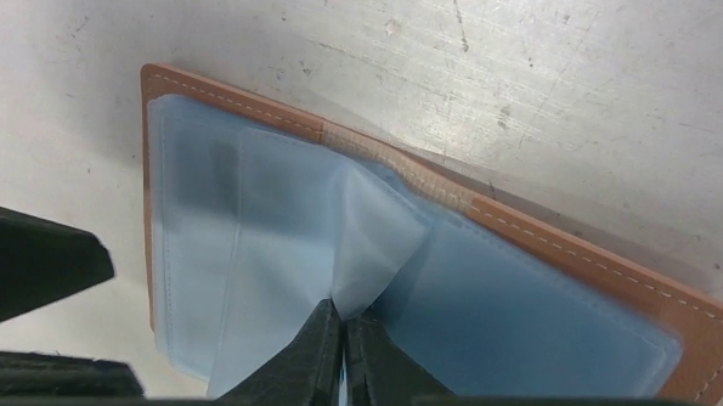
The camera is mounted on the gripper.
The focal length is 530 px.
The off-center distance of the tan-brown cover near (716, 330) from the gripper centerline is 7.6 cm to the right.
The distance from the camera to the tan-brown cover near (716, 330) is 10.5 cm.
